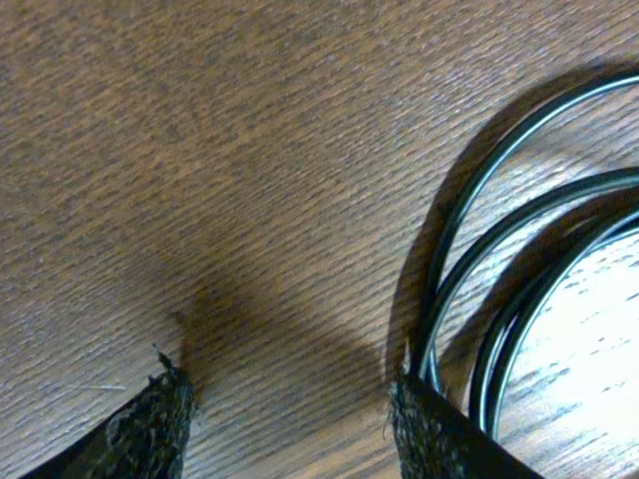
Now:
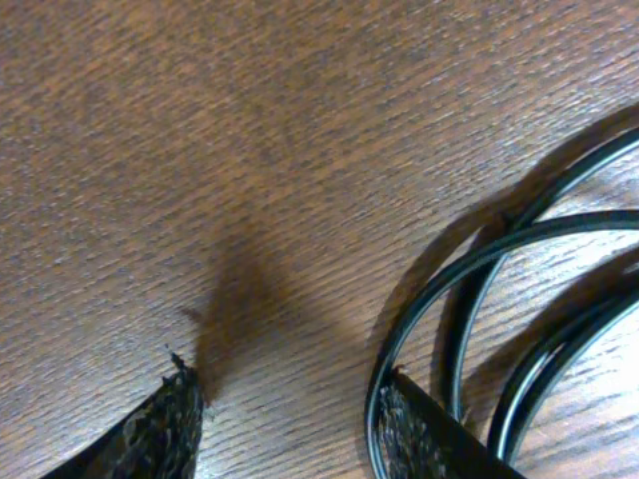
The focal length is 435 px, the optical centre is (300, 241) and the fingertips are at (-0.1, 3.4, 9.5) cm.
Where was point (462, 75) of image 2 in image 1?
[352, 54]
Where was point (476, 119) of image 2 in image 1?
[368, 94]
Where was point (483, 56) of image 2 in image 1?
[369, 37]
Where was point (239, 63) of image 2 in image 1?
[143, 43]
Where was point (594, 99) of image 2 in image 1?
[468, 75]
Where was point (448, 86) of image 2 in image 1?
[341, 63]
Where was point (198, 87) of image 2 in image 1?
[103, 66]
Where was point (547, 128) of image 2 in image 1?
[432, 101]
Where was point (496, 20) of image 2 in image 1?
[378, 5]
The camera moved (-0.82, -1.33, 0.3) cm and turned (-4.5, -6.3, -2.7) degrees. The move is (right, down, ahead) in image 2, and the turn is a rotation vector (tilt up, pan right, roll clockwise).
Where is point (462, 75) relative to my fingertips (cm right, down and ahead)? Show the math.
In image 1: (352, 54)
Lens distortion: small
With the camera's turn undone = (352, 54) rotated by (4.5, 6.3, 2.7) degrees = (415, 12)
Parallax in y = 12 - 75 = -63 px
Pixels from centre = 12 - 241 = -229 px
Depth = (focal length * move down - pixels from centre * move ahead) / parallax = (435 * (-1.33) - (-229) * 0.3) / (-63) = (-578.55 - (-68.7)) / (-63) = -509.85 / (-63) = 8.1 cm
Right of the camera = (x - centre x) * depth / focal length = (462 - 300) * 8.1 / 435 = 3.0 cm
Down from the camera = (y - centre y) * depth / focal length = (75 - 241) * 8.1 / 435 = -3.1 cm
From the fingertips = (right, down, depth) - fingertips = (3.0, -3.1, 8.1) - (-0.1, 3.4, 9.5) = (3.1, -6.5, -1.4) cm
Would closing now pinch that exact spot? no
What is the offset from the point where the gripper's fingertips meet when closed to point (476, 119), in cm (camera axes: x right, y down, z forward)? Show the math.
In image 1: (368, 94)
Lens distortion: small
With the camera's turn undone = (368, 94) rotated by (4.5, 6.3, 2.7) degrees = (429, 55)
Parallax in y = 55 - 119 = -64 px
Pixels from centre = 55 - 241 = -186 px
Depth = (focal length * move down - pixels from centre * move ahead) / parallax = (435 * (-1.33) - (-186) * 0.3) / (-64) = (-578.55 - (-55.8)) / (-64) = -522.75 / (-64) = 8.2 cm
Right of the camera = (x - centre x) * depth / focal length = (476 - 300) * 8.2 / 435 = 3.3 cm
Down from the camera = (y - centre y) * depth / focal length = (119 - 241) * 8.2 / 435 = -2.3 cm
From the fingertips = (right, down, depth) - fingertips = (3.3, -2.3, 8.2) - (-0.1, 3.4, 9.5) = (3.4, -5.7, -1.3) cm
Would closing now pinch that exact spot? no
